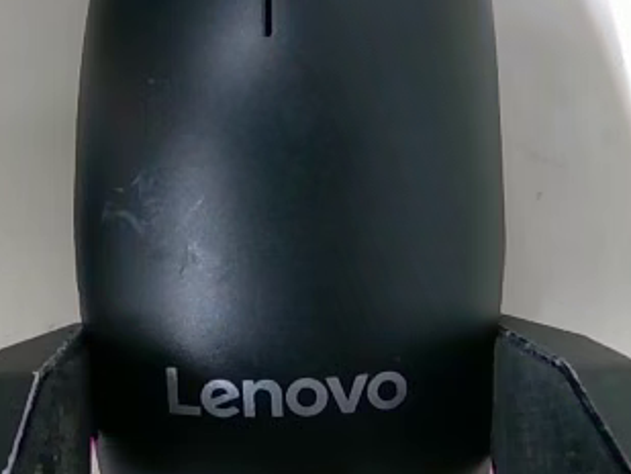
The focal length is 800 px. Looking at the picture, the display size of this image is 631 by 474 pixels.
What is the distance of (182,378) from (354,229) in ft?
0.08

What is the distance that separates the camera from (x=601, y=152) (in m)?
0.15

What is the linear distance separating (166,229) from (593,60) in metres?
0.09

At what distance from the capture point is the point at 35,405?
0.224 feet

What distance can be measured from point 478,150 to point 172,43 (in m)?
0.04

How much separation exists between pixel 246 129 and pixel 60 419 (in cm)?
3.7

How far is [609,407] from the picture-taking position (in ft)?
0.23

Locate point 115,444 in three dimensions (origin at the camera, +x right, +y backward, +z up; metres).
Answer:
(-0.023, -0.090, -0.024)

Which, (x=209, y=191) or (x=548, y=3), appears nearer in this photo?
(x=209, y=191)

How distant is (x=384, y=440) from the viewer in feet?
0.28

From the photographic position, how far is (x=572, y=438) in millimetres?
73

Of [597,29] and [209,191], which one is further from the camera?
[597,29]

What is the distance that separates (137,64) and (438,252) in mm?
41

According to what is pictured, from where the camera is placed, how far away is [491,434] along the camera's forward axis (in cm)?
9.4

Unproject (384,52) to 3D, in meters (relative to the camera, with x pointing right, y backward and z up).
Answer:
(0.007, -0.091, 0.020)

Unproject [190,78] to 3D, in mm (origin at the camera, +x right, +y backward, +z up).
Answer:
(-14, -90, 18)

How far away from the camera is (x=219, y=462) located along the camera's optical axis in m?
0.08

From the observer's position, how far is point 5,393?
0.227ft

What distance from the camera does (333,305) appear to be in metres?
0.08

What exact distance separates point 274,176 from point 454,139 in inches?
0.85

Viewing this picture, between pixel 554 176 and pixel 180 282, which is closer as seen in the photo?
pixel 180 282
